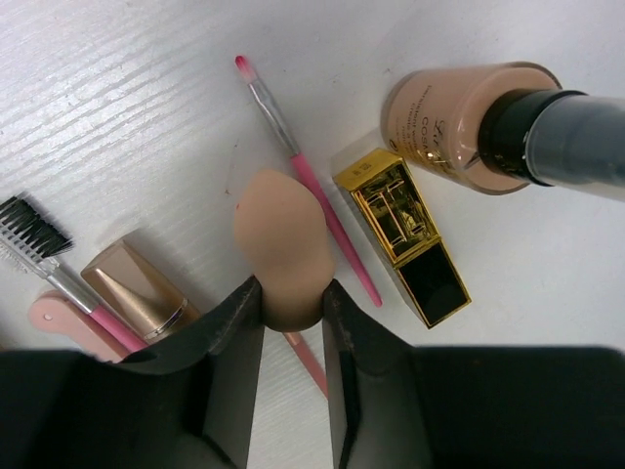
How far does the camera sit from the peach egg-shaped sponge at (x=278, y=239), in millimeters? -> 128 mm
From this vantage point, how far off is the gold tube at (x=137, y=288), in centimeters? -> 13.5 cm
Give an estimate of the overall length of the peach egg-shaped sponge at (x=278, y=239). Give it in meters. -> 0.058 m
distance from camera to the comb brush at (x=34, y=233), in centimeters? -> 13.2 cm
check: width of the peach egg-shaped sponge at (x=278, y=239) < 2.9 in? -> yes
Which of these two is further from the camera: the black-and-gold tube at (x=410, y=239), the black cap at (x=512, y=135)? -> the black-and-gold tube
